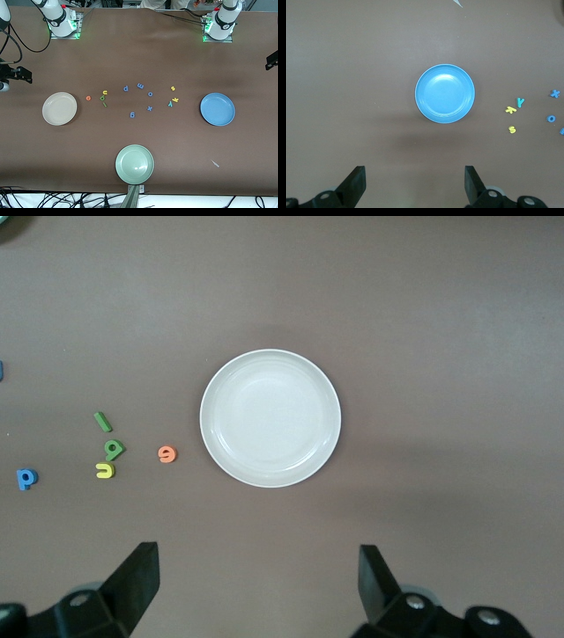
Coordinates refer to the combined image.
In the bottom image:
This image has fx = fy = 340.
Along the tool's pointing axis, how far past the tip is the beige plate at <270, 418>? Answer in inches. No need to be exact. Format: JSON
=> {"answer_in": 13}
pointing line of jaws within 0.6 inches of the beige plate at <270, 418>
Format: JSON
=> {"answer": false}
